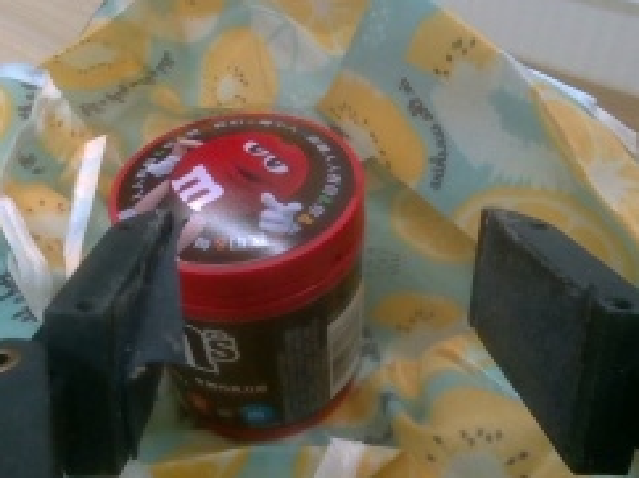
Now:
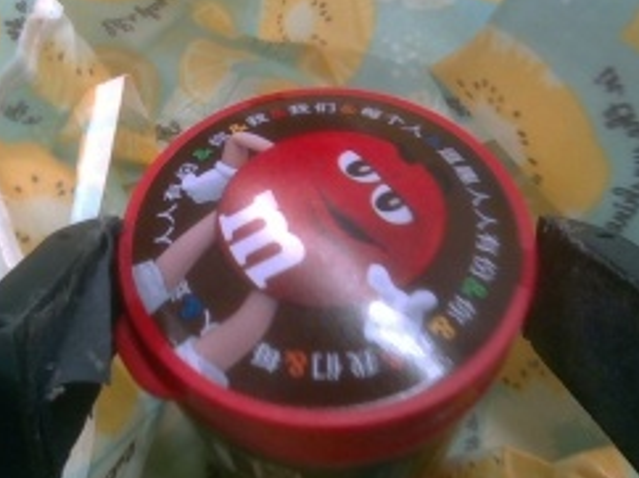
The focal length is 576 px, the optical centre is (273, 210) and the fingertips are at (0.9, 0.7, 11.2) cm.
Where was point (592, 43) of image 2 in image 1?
[392, 66]
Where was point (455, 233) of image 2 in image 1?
[314, 175]
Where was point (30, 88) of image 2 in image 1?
[39, 143]
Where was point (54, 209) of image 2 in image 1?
[56, 220]
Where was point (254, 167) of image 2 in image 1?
[192, 155]
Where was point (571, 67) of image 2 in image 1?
[386, 82]
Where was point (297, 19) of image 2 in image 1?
[224, 88]
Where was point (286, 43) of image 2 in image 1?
[219, 106]
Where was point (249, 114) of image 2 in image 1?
[188, 130]
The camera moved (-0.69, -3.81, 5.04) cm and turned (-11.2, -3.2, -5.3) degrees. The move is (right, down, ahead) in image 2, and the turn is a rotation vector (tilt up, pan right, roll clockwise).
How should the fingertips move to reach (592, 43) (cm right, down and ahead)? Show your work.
Match in image 1: (392, 66)
Lens distortion: small
With the camera's turn undone = (392, 66) rotated by (11.2, 3.2, 5.3) degrees = (455, -50)
Parallax in x = 455 − 592 = -137 px
Pixels from centre = 455 − 273 = 182 px
Depth = (focal length × move right − pixels from centre × move ahead) ÷ parallax = (576 × (-0.69) − 182 × 5.04) ÷ (-137) = (-397.44 − 917.28) ÷ (-137) = -1314.72 ÷ (-137) = 9.6 cm
Right of the camera = (x − centre x) × depth ÷ focal length = (592 − 273) × 9.6 ÷ 576 = 5.3 cm
Down from the camera = (y − centre y) × depth ÷ focal length = (43 − 210) × 9.6 ÷ 576 = -2.8 cm
From the fingertips = (right, down, depth) − fingertips = (5.3, -2.8, 9.6) − (0.9, 0.7, 11.2) = (4.4, -3.5, -1.6) cm
If I closed now, would that point be between the fingertips? no
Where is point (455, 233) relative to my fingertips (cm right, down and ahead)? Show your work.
Match in image 1: (314, 175)
Lens distortion: small
With the camera's turn undone = (314, 175) rotated by (11.2, 3.2, 5.3) degrees = (357, 64)
Parallax in y = 64 − 233 = -169 px
Pixels from centre = 64 − 210 = -146 px
Depth = (focal length × move down − pixels from centre × move ahead) ÷ parallax = (576 × (-3.81) − (-146) × 5.04) ÷ (-169) = (-2194.56 − (-735.84)) ÷ (-169) = -1458.72 ÷ (-169) = 8.6 cm
Right of the camera = (x − centre x) × depth ÷ focal length = (455 − 273) × 8.6 ÷ 576 = 2.7 cm
Down from the camera = (y − centre y) × depth ÷ focal length = (233 − 210) × 8.6 ÷ 576 = 0.3 cm
From the fingertips = (right, down, depth) − fingertips = (2.7, 0.3, 8.6) − (0.9, 0.7, 11.2) = (1.8, -0.4, -2.6) cm
If I closed now, would that point be between the fingertips? maybe
